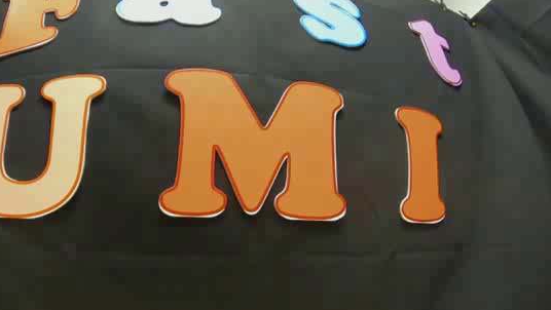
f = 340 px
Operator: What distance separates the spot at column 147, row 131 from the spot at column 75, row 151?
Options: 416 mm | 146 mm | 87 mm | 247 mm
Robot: 146 mm
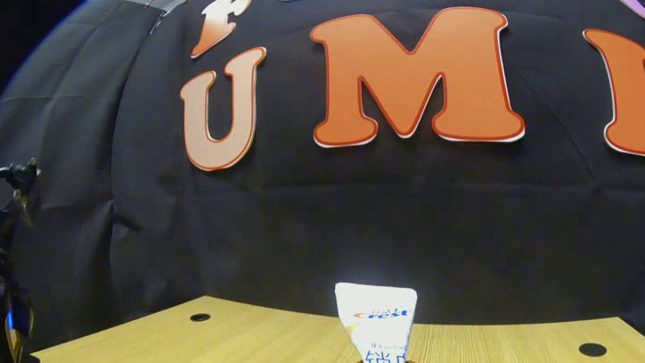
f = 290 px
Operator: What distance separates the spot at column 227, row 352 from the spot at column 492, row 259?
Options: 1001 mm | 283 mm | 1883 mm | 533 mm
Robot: 533 mm
